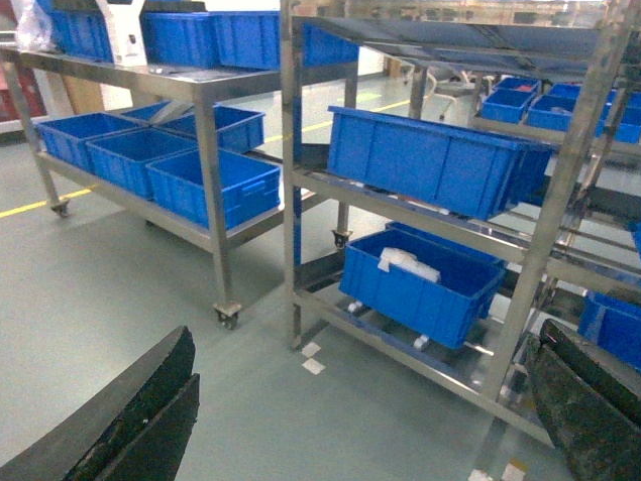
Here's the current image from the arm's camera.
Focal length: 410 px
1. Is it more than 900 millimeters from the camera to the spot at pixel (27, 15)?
yes
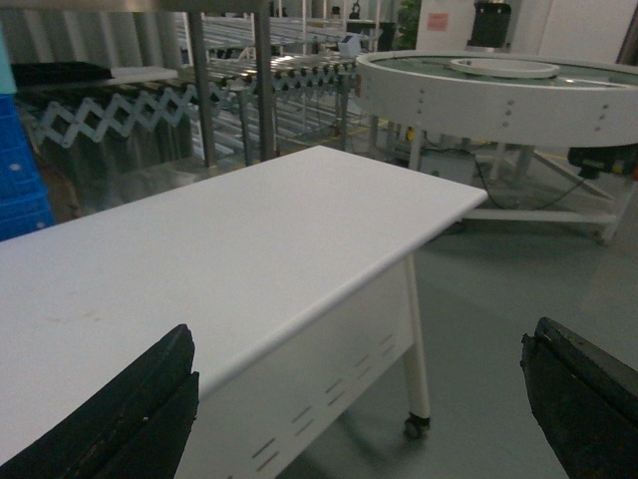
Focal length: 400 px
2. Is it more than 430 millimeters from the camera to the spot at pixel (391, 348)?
yes
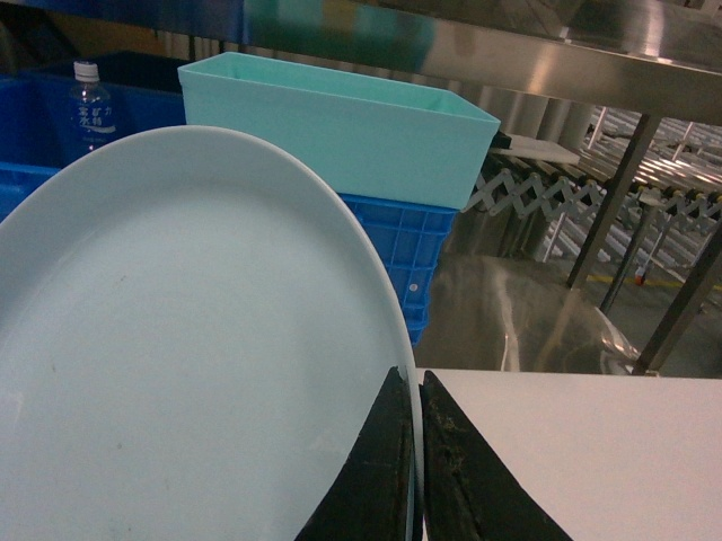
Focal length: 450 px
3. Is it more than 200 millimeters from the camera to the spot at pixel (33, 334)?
no
